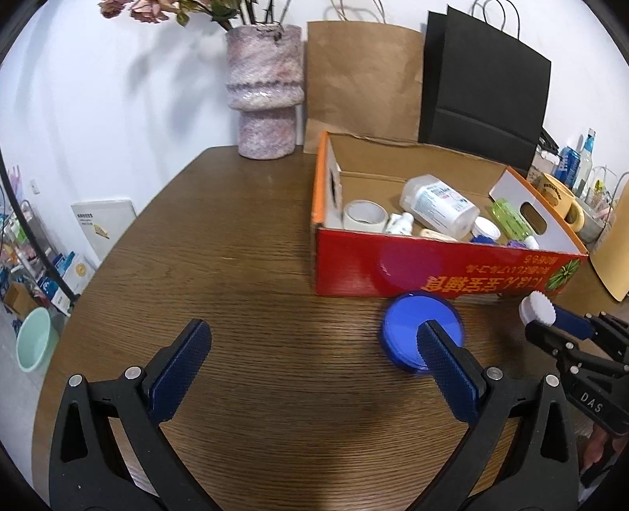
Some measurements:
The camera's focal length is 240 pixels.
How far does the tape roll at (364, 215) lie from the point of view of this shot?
24.6cm
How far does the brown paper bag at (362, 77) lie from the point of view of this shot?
31.7cm
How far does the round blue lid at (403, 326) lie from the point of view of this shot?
16.0cm
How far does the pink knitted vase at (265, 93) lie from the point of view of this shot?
29.7cm
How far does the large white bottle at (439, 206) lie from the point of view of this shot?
22.9cm
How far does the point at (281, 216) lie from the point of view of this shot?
27.3cm
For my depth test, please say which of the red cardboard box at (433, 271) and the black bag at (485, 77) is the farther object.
The black bag
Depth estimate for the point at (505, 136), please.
30.1cm
